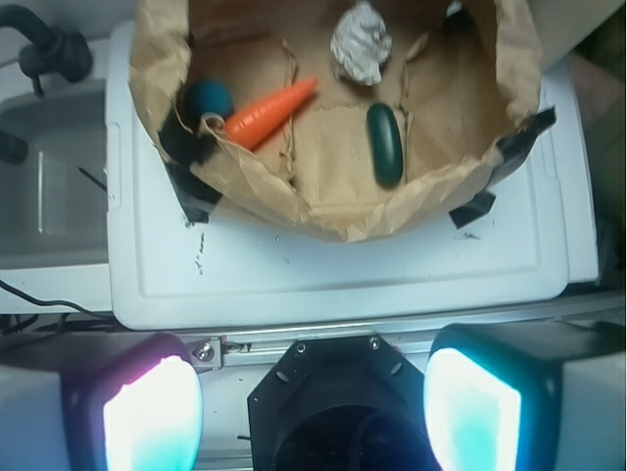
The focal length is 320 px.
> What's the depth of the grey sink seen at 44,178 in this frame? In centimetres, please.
37.1
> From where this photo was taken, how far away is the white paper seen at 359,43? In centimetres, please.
25.4
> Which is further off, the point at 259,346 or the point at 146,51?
point at 259,346
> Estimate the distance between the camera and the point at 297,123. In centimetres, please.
28.9
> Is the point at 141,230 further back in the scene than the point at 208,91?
Yes
